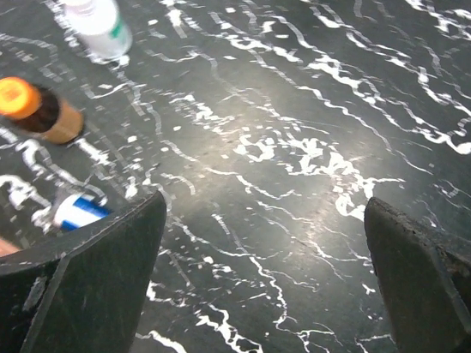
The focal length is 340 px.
Give the horizontal offset in the image from the fingertips to the brown bottle at <31, 106>. Answer: left 7.3 inches
Give the horizontal offset in the image from the fingertips to the white bottle at <93, 14>. Answer: left 6.0 inches
Along the gripper's pointing direction, how far is the fingertip plane from the brown bottle at <31, 106>? Answer: 4.7 inches
What forward advance puts the fingertips level with the white bottle at <93, 14>? Answer: 8.0 inches
